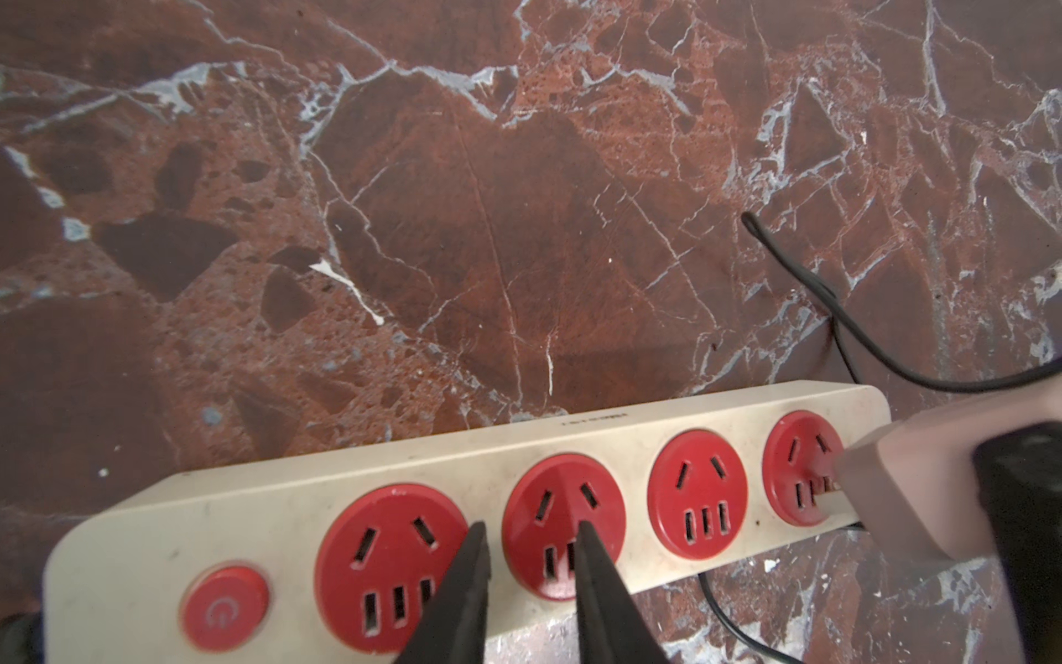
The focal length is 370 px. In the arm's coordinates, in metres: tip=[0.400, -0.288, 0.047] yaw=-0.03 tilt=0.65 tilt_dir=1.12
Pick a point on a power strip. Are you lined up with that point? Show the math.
Power strip: pixel (459, 459)
Going straight down, the gripper lands at: (524, 535)
Error right in the image ≈ -0.018 m
Error up in the image ≈ 0.019 m
Image right, in the arm's axes = (cos(yaw), sin(yaw)) = (cos(-0.03), sin(-0.03)) = (1.000, -0.030)
Image up, in the arm's axes = (-sin(yaw), cos(yaw)) = (0.030, 1.000)
Move = error right · image right + error up · image up = -0.018 · (1.000, -0.030) + 0.019 · (0.030, 1.000) = (-0.017, 0.020) m
Goal = tip + move = (0.400, -0.288) + (-0.017, 0.020) = (0.383, -0.268) m
Distance to move = √((-0.017)² + 0.020²) = 0.026 m
Lined up (within 0.02 m)? 0.026 ≥ 0.02, so no
